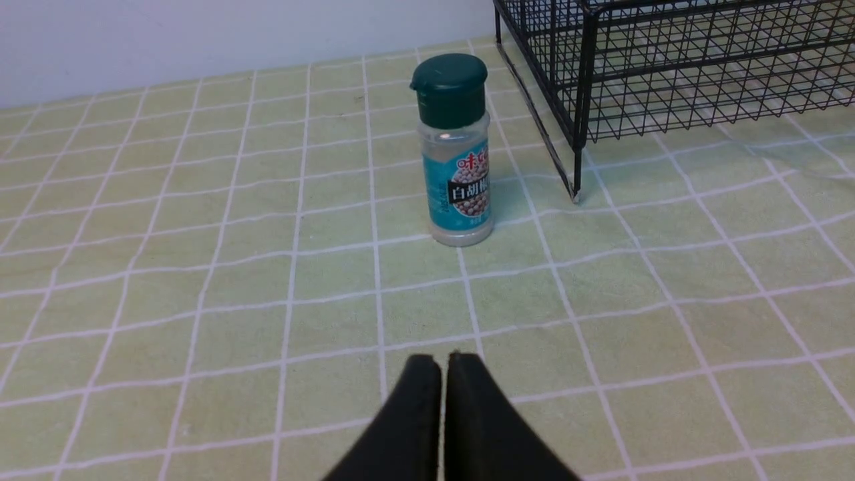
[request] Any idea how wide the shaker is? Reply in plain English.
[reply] Around 3.4 cm, I'd say.
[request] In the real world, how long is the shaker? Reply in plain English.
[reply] 10.7 cm, roughly.
